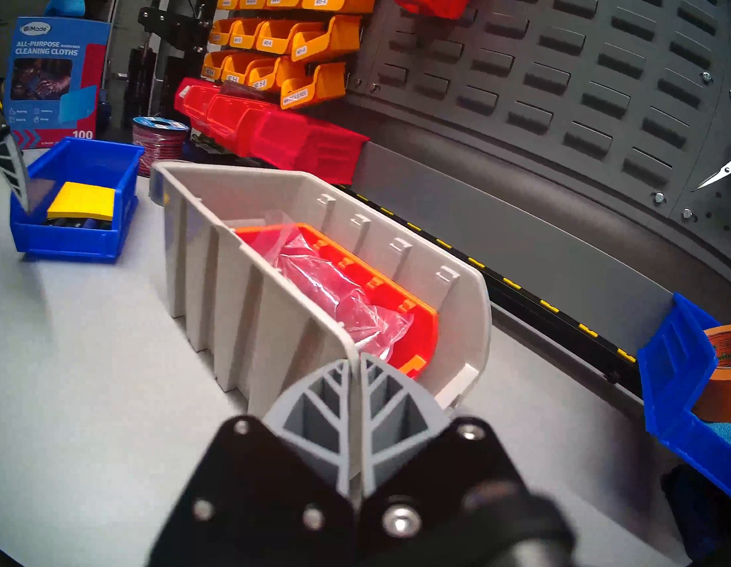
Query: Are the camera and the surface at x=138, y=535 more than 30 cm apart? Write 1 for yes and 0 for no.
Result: 0
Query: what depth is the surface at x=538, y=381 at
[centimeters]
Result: 36.6 cm.
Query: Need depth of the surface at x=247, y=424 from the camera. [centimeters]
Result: 7.2 cm.
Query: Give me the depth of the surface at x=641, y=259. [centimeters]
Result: 33.4 cm.
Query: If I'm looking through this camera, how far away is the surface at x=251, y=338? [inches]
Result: 6.9 in.
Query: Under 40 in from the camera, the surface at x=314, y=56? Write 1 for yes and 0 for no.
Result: 1
